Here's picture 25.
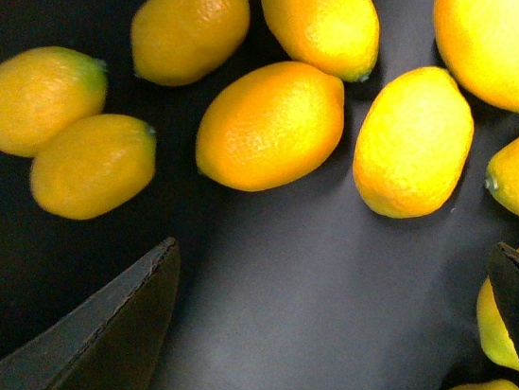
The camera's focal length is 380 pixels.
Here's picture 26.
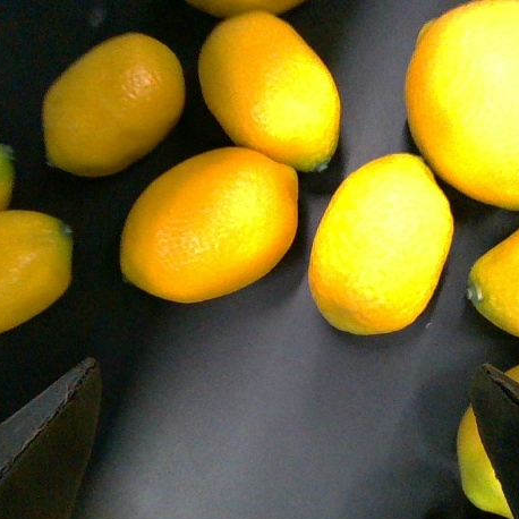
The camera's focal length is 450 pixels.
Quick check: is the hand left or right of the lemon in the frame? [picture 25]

Left.

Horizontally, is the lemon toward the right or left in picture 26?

Right.

